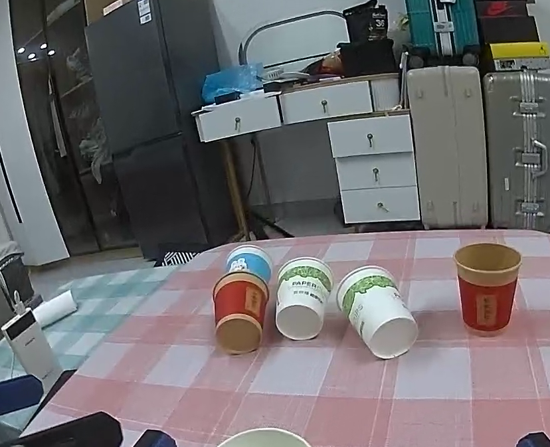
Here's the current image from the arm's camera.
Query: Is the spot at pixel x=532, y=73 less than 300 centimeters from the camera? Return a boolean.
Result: True
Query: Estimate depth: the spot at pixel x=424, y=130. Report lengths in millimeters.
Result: 1578 millimeters or so.
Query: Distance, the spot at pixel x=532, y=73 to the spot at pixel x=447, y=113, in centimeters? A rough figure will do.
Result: roughly 41 centimeters
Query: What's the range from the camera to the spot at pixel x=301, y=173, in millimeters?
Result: The depth is 2370 millimeters.
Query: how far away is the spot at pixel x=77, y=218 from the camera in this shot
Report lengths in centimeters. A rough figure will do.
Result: About 263 centimeters.
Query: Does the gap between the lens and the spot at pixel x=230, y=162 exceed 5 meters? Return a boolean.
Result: False
